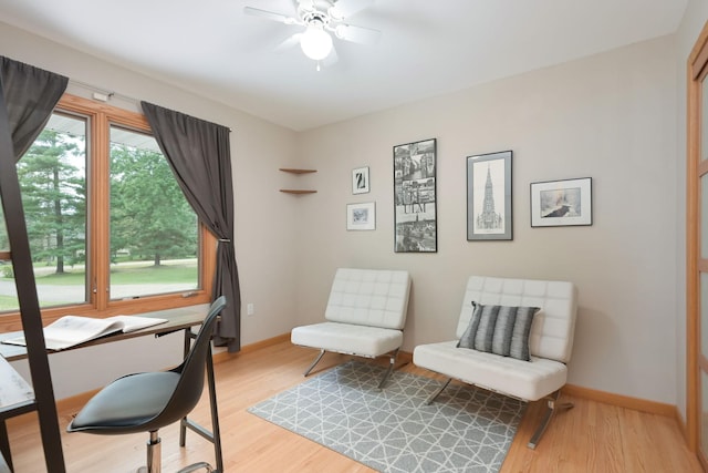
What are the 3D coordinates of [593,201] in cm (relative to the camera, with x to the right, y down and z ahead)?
(176, -26, 264)

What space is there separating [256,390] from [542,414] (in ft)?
6.87

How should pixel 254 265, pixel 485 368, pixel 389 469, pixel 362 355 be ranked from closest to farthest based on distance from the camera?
pixel 389 469 < pixel 485 368 < pixel 362 355 < pixel 254 265

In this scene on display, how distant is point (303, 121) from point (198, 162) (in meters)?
1.36

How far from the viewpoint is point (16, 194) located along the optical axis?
798 millimetres

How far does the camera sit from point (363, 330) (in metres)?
3.16

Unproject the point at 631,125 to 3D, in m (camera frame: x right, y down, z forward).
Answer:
(1.94, -0.78, 2.51)

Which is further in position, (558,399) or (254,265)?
(254,265)

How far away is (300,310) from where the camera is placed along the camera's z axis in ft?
14.3

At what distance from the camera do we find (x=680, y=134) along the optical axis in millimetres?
2252

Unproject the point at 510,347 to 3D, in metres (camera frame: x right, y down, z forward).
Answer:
(1.06, 0.75, 2.42)

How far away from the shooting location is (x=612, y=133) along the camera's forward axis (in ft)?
8.45

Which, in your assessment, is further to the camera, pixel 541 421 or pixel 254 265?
pixel 254 265

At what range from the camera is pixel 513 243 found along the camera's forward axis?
2.98m

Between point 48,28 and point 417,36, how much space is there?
2424 mm

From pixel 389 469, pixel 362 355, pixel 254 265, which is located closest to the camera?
pixel 389 469

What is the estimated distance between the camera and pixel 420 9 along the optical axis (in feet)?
7.11

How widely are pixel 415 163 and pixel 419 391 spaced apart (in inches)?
80.8

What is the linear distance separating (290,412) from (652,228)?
2.77 metres

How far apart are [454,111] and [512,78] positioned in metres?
0.54

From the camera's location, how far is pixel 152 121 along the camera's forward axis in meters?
2.96

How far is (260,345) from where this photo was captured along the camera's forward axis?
392 cm

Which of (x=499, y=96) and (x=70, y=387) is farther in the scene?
(x=499, y=96)
